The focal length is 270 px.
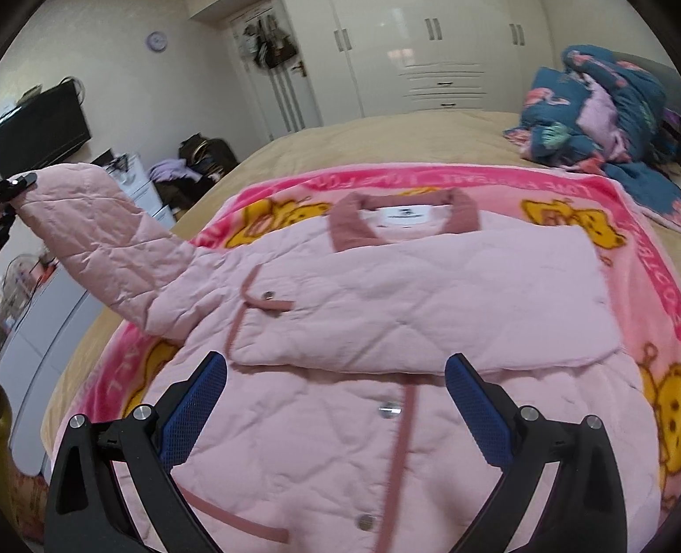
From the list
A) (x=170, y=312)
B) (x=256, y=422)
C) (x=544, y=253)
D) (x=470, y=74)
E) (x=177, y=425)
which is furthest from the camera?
(x=470, y=74)

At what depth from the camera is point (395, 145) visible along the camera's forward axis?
858 mm

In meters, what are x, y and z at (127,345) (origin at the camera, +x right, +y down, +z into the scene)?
(-0.383, 0.122, 0.362)

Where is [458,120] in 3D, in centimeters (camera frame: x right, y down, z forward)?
(57.0, -75.5, 105.7)

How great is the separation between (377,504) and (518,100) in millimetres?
2882

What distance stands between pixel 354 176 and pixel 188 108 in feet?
7.529

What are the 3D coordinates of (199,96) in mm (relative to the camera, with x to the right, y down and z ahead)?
(-1369, -1775, 1937)

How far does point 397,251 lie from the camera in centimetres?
29.7

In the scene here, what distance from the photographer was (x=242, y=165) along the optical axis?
1.117 m

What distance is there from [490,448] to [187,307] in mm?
383

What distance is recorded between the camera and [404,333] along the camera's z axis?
8.64 inches

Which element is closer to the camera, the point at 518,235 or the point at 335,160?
the point at 518,235

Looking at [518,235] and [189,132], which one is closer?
[518,235]

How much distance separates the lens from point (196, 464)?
182mm

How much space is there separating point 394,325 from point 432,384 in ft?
0.209

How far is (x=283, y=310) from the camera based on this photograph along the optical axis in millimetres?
294

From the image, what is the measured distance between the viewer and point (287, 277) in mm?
333

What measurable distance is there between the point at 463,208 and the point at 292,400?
352mm

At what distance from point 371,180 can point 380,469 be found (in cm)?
57.0

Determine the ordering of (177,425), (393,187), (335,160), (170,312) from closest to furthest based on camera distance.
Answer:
(177,425), (170,312), (393,187), (335,160)

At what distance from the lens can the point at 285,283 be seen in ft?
1.060

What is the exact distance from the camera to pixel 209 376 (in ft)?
0.297

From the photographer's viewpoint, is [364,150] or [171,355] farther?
[364,150]
